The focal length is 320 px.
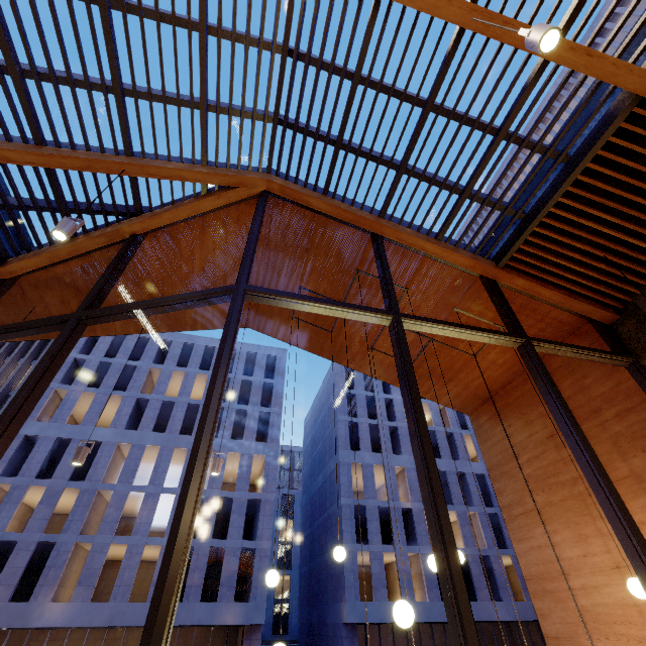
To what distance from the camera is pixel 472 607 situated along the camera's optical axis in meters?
22.8

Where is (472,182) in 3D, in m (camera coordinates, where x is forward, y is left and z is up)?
(4.79, -2.22, 2.09)

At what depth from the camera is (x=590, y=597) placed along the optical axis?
16.6 feet

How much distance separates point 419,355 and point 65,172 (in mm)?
7257

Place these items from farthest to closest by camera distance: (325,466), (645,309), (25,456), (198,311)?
(325,466) > (25,456) > (198,311) > (645,309)

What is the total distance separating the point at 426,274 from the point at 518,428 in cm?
397

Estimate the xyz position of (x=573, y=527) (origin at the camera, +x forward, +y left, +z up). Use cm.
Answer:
(548, -426, -347)

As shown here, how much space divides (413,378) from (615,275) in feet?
14.0

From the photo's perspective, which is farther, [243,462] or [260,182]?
[243,462]

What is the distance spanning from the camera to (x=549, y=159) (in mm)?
4746

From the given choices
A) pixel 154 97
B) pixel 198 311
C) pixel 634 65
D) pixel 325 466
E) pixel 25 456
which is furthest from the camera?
pixel 325 466

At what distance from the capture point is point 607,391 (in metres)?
5.33

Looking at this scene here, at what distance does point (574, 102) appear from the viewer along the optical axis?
1958 centimetres

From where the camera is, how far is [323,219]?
5.95 m

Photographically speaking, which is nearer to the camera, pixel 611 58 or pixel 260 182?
pixel 611 58

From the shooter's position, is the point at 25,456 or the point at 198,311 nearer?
the point at 198,311

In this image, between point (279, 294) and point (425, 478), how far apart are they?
249cm

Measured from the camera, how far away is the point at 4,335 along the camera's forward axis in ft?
14.4

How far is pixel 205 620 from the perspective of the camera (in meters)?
19.0

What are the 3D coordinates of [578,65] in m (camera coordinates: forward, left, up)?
(3.57, -2.83, 2.85)

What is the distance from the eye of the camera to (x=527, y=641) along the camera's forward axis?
27.5 meters

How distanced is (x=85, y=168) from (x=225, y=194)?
1.92 meters

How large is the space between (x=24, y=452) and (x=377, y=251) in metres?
30.4
